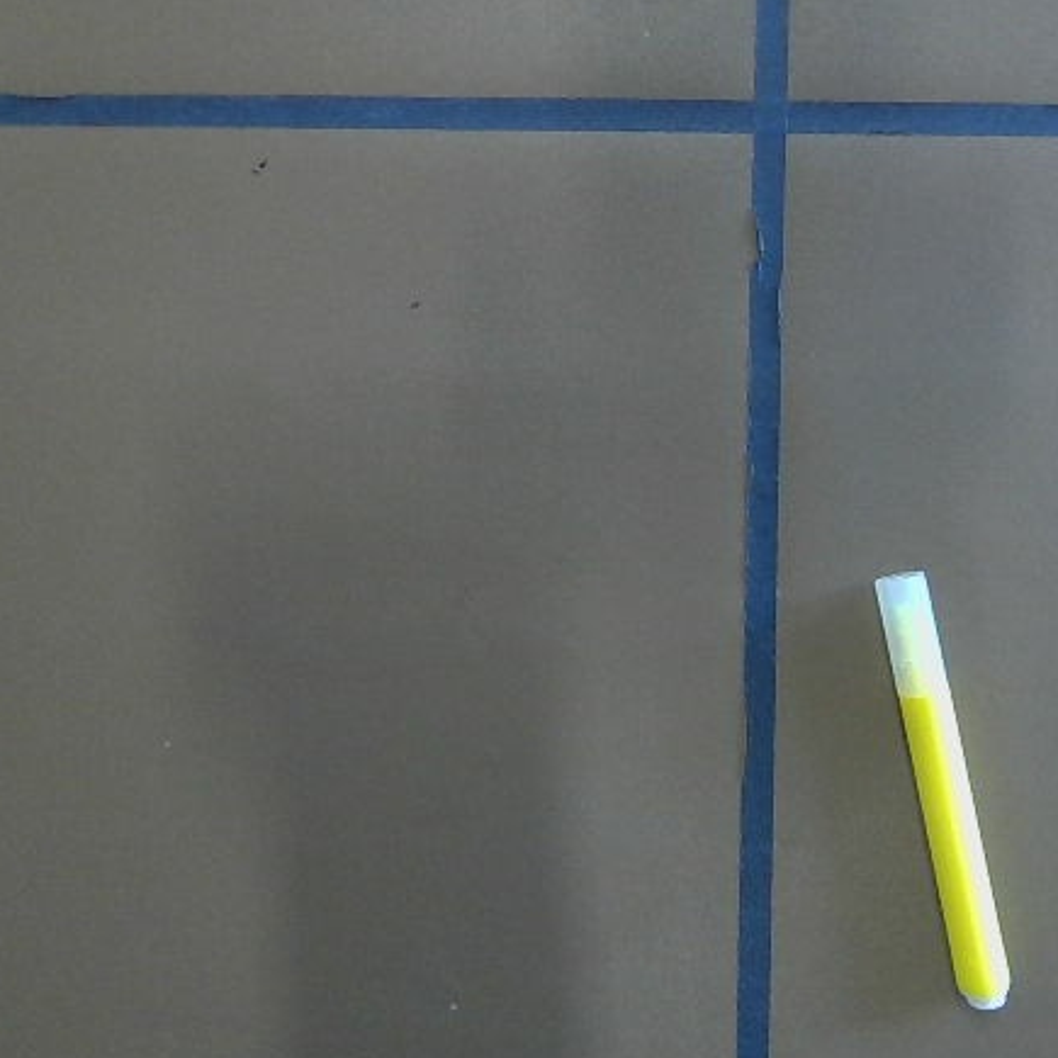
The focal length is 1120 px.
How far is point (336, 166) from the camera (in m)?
0.353
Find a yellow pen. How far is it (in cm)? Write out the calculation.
Position in the image: (930, 721)
Edges: (900, 576), (989, 1007)
Apparent size = √((989 − 900)² + (1007 − 576)²) = 440 px
Real size ≈ 13.5 cm
Distance from the camera = focal length × real size ÷ apparent size = 1120 × 13.5 ÷ 440 = 34.4 cm
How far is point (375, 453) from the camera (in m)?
0.353
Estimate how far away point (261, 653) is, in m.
0.352
